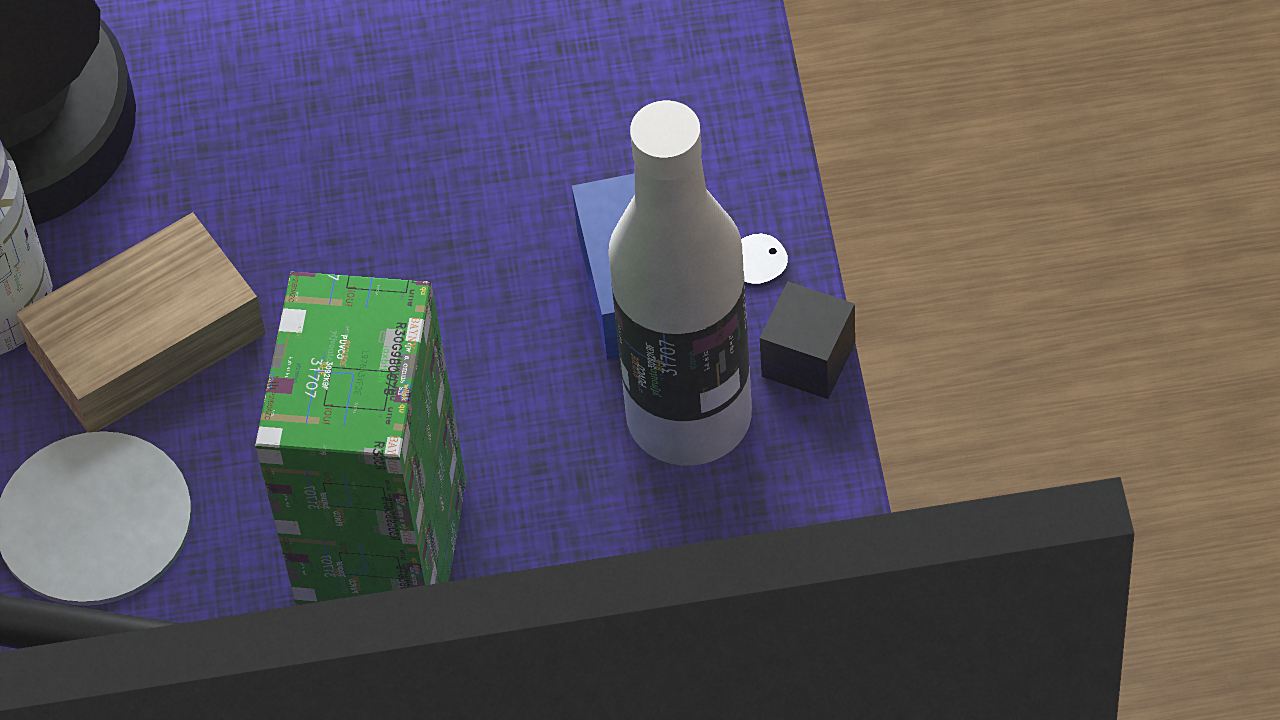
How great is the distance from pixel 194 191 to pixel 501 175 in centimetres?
15.3

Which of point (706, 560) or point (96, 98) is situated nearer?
point (706, 560)

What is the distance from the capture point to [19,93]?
1.97m

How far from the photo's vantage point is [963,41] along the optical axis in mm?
3236

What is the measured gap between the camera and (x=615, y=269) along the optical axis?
184.2 cm

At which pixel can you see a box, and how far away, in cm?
(361, 438), 176.5 cm

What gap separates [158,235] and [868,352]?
1163mm

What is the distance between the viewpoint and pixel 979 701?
1316 millimetres

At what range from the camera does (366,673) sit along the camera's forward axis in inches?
48.86

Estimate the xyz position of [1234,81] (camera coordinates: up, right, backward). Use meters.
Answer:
(0.216, 0.461, -3.202)

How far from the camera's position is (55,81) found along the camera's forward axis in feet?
6.49

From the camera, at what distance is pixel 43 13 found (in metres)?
1.94

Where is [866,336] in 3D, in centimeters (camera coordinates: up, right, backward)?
(1.8, 17.0, -309.5)

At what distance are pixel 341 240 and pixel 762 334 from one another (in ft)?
0.74

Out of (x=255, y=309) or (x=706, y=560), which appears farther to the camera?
(x=255, y=309)

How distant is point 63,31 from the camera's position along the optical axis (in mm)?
1954

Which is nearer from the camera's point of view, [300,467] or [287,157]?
[300,467]

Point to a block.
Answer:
(807,340)

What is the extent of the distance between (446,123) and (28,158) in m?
0.21
